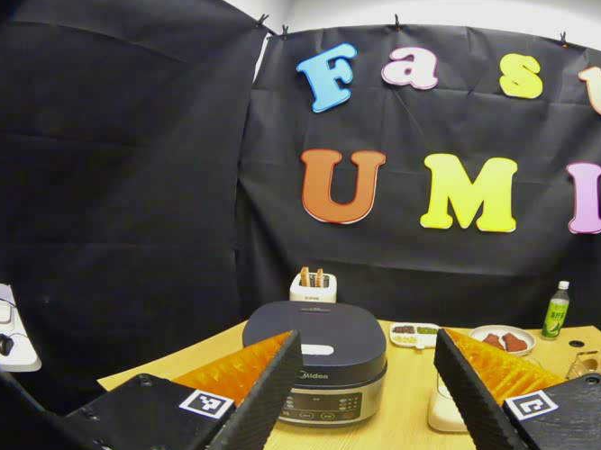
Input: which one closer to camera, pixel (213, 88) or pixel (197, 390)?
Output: Pixel (197, 390)
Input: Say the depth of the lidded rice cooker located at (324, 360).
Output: 31 cm
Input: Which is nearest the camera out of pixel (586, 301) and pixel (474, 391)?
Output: Pixel (474, 391)
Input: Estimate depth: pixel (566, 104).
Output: 62 cm
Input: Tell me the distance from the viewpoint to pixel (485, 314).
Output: 80 cm
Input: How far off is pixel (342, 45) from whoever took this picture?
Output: 98 cm
